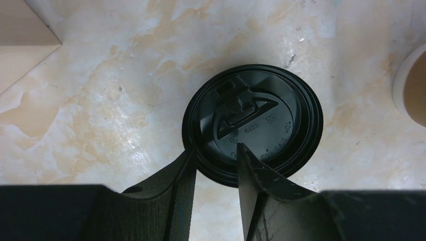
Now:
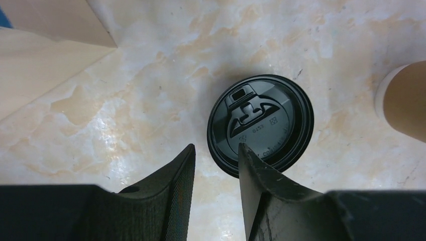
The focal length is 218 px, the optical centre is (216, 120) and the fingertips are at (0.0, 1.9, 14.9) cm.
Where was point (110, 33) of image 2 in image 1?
[50, 27]
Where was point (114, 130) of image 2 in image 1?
[75, 141]
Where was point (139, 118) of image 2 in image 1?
[101, 126]
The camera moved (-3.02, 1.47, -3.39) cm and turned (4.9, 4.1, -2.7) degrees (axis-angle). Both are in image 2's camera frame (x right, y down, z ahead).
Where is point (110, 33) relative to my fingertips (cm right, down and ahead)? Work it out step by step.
In image 1: (50, 27)
Lens distortion: small
Without the rotation = (50, 27) rotated by (-4.9, -4.1, 2.7) degrees = (35, 36)
Disparity in x = 35 − 110 = -75 px
Pixels from centre = 35 − 216 = -181 px
Depth = (focal length × move right − pixels from centre × move ahead) ÷ disparity = (218 × (-3.02) − (-181) × (-3.39)) ÷ (-75) = (-658.36 − 613.59) ÷ (-75) = -1271.95 ÷ (-75) = 17.0 cm
Right of the camera = (x − centre x) × depth ÷ focal length = (110 − 216) × 17.0 ÷ 218 = -8.3 cm
Down from the camera = (y − centre y) × depth ÷ focal length = (33 − 120) × 17.0 ÷ 218 = -6.8 cm
Offset = (right, down, depth) − fingertips = (-8.3, -6.8, 17.0) − (0.0, 1.9, 14.9) = (-8.3, -8.7, 2.1) cm
Would the fingertips close on that exact spot? no
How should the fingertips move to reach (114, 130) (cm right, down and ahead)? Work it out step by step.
In image 1: (75, 141)
Lens distortion: small
Without the rotation = (75, 141) rotated by (-4.9, -4.1, 2.7) degrees = (49, 154)
Disparity in x = 49 − 114 = -65 px
Pixels from centre = 49 − 216 = -167 px
Depth = (focal length × move right − pixels from centre × move ahead) ÷ disparity = (218 × (-3.02) − (-167) × (-3.39)) ÷ (-65) = (-658.36 − 566.13) ÷ (-65) = -1224.49 ÷ (-65) = 18.8 cm
Right of the camera = (x − centre x) × depth ÷ focal length = (114 − 216) × 18.8 ÷ 218 = -8.8 cm
Down from the camera = (y − centre y) × depth ÷ focal length = (130 − 120) × 18.8 ÷ 218 = 0.9 cm
Offset = (right, down, depth) − fingertips = (-8.8, 0.9, 18.8) − (0.0, 1.9, 14.9) = (-8.8, -1.0, 3.9) cm
Would the fingertips close on that exact spot? no
